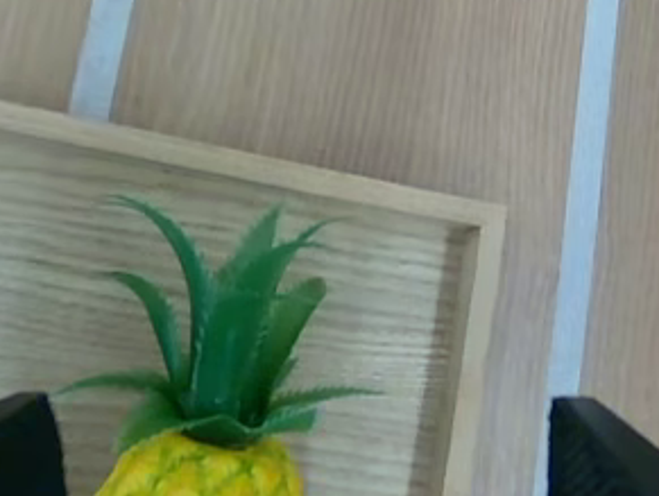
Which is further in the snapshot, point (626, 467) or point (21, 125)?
point (21, 125)

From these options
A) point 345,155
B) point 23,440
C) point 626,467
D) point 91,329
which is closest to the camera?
point 626,467

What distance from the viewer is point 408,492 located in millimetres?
273

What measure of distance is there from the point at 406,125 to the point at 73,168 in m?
0.105

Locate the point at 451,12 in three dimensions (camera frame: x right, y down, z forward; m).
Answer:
(0.042, -0.081, 0.295)

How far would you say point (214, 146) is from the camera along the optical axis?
10.10 inches

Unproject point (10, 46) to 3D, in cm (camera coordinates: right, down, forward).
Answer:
(-9.8, -6.2, 27.4)

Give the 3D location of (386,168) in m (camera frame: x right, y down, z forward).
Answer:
(0.019, -0.026, 0.288)

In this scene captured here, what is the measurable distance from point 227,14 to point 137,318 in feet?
0.330

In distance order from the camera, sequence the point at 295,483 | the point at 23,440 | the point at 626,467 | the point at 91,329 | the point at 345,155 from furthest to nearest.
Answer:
the point at 345,155 > the point at 91,329 > the point at 295,483 > the point at 23,440 > the point at 626,467

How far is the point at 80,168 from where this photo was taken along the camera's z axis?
26.6 centimetres

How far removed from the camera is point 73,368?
0.263 metres

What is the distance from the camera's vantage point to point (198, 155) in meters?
0.256

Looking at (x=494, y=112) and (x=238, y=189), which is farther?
(x=494, y=112)

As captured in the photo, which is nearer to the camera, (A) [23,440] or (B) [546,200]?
(A) [23,440]

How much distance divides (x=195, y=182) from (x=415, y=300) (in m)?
0.077

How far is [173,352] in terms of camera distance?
0.749 ft

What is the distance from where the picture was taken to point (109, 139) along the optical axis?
0.252 meters

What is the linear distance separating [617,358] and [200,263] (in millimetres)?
153

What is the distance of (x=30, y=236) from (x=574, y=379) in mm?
178

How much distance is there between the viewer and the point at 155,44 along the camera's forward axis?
0.281 metres

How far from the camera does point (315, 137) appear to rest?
0.286 meters

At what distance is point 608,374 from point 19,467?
0.748 feet
